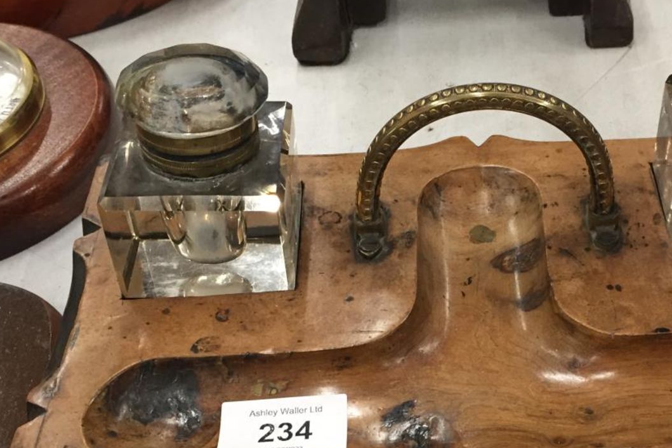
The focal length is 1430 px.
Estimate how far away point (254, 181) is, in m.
0.42
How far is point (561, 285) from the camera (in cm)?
43.2
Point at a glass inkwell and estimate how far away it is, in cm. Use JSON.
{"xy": [200, 179], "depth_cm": 42.1}
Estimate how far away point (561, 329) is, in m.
0.44
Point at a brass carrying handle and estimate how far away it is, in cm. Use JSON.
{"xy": [481, 101], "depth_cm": 40.2}
